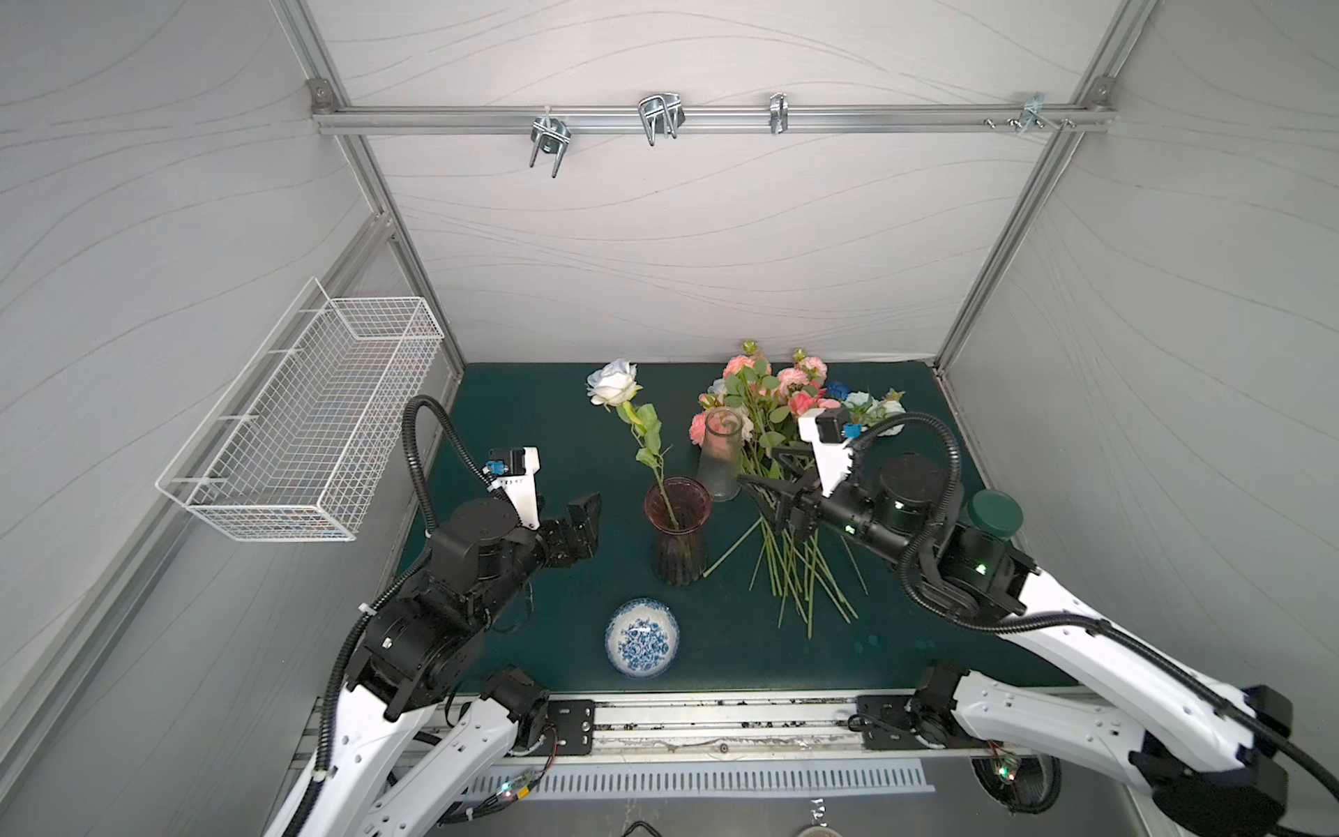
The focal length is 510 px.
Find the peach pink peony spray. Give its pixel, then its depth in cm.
(705, 401), 107.5 cm
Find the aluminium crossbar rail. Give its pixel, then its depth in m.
(325, 118), 0.792 m
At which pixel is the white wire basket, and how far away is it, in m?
(300, 457), 0.685 m
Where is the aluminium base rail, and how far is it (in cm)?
(609, 726), 76.4 cm
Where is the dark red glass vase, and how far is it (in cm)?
(678, 506), 80.9 cm
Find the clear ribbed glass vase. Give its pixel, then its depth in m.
(720, 465), 0.971 m
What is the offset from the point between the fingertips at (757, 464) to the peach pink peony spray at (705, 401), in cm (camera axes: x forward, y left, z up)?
43.4, 4.6, 8.8
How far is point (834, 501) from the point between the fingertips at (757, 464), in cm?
11.5
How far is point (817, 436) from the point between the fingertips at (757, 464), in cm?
11.5
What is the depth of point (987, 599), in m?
0.462
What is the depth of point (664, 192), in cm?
94.5
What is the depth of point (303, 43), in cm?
74.6
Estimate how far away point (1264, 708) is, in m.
0.408
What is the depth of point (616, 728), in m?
0.764
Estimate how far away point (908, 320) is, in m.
1.186
